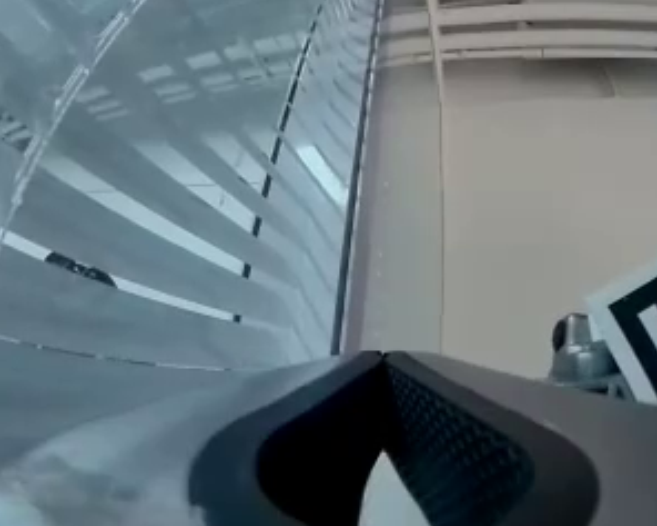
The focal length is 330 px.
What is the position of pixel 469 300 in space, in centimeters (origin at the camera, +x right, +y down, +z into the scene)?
(55.8, 16.8, 129.7)

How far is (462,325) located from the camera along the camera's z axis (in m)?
1.28

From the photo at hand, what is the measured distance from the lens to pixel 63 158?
8.1cm

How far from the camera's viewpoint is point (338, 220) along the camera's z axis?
20.7 centimetres

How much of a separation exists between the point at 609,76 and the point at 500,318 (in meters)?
1.57

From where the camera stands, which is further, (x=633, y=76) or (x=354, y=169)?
(x=633, y=76)

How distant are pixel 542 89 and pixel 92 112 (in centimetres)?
200.2

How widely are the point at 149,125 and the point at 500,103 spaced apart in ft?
5.96

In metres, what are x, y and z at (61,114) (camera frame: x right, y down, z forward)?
(-0.081, -0.038, 0.080)

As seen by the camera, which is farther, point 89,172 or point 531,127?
point 531,127

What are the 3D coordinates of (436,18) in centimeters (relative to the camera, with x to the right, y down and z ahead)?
(46.2, -105.8, 115.4)

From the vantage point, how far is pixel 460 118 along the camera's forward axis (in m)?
1.49

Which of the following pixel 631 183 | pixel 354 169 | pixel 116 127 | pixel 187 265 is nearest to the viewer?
pixel 116 127

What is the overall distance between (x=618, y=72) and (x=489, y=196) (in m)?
1.26

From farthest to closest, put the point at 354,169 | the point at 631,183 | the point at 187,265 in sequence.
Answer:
the point at 631,183 > the point at 354,169 > the point at 187,265

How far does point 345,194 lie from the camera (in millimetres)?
209

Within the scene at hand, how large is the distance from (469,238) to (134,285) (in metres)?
1.40

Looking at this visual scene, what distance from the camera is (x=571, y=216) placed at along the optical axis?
4.090 ft

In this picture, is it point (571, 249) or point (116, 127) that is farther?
point (571, 249)

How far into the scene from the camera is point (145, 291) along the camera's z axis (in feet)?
0.42

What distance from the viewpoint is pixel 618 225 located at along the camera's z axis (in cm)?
117.7

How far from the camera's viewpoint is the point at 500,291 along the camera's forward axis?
1.27 m

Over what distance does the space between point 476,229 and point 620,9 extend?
1.29 metres
